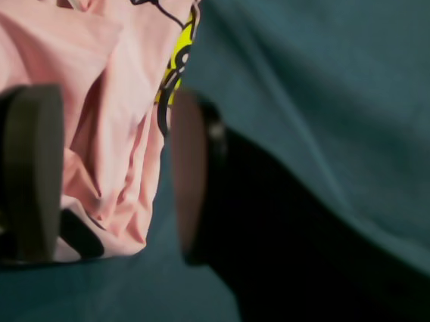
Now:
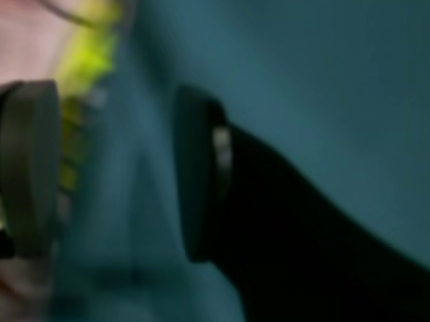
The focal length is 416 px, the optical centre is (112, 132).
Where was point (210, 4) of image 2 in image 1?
[288, 1]
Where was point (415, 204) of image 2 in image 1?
[421, 88]
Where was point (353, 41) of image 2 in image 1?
[370, 14]
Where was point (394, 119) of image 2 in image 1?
[400, 48]
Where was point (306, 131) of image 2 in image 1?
[352, 57]
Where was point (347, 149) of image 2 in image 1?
[377, 64]
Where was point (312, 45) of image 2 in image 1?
[348, 17]
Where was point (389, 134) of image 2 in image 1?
[399, 54]
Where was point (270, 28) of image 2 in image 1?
[324, 10]
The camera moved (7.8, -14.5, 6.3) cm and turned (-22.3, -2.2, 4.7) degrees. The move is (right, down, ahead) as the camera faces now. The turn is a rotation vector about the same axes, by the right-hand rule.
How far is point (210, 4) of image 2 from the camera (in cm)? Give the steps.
Match in image 1: (288, 1)
Lens distortion: small
Without the rotation = (288, 1) rotated by (22.3, 2.2, -4.7) degrees = (333, -241)
Disparity in y = -241 - 4 = -245 px
Pixels from centre = -241 - 132 = -373 px
Depth = (focal length × move down - pixels from centre × move ahead) / disparity = (416 × (-14.5) - (-373) × 6.3) / (-245) = (-6032 - (-2349.9)) / (-245) = -3682.1 / (-245) = 15.0 cm
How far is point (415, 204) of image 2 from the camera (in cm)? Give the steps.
Match in image 1: (421, 88)
Lens distortion: small
Without the rotation = (421, 88) rotated by (22.3, 2.2, -4.7) degrees = (482, -130)
Disparity in y = -130 - 204 = -334 px
Pixels from centre = -130 - 132 = -262 px
Depth = (focal length × move down - pixels from centre × move ahead) / disparity = (416 × (-14.5) - (-262) × 6.3) / (-334) = (-6032 - (-1650.6)) / (-334) = -4381.4 / (-334) = 13.1 cm
